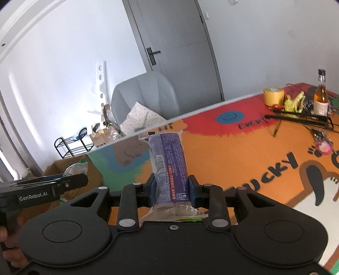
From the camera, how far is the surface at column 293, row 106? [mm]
358 mm.

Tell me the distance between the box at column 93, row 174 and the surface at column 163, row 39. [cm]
183.3 cm.

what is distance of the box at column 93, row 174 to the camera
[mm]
327 mm.

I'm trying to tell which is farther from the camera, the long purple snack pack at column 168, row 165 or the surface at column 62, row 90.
The surface at column 62, row 90.

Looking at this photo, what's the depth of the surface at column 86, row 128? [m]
1.896 m.

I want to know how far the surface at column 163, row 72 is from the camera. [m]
1.848 m.

